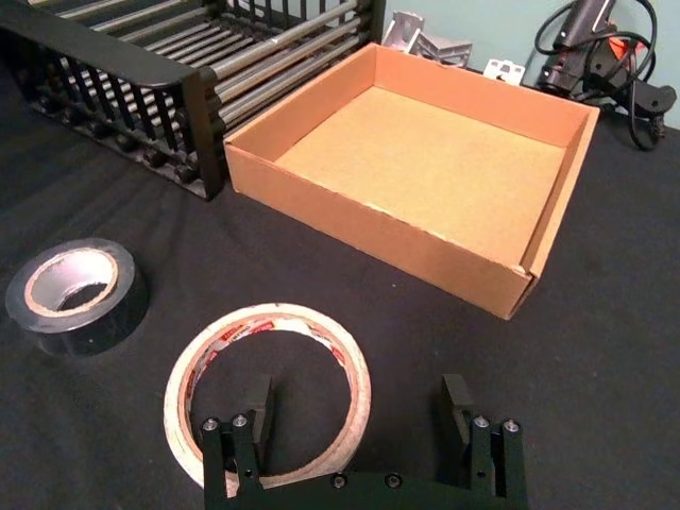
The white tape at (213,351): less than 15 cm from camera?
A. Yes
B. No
B
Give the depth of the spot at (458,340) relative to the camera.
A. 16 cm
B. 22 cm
B
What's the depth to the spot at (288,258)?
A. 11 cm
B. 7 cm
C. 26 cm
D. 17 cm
C
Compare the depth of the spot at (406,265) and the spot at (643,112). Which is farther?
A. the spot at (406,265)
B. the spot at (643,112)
B
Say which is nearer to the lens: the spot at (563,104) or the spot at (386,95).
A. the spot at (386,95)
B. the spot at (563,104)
B
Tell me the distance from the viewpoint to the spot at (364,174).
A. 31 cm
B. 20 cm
A
